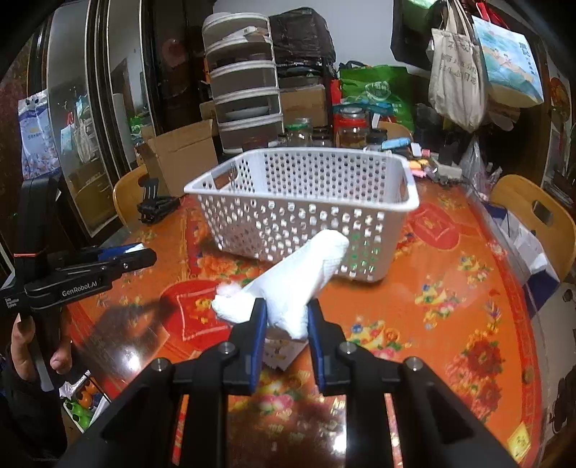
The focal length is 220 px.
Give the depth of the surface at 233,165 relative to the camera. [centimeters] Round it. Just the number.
38
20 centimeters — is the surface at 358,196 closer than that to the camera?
no
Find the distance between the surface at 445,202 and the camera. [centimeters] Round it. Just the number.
42
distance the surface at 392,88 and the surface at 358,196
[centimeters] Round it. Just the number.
86
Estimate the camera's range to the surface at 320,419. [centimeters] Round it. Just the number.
15
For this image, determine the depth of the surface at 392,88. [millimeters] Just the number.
774
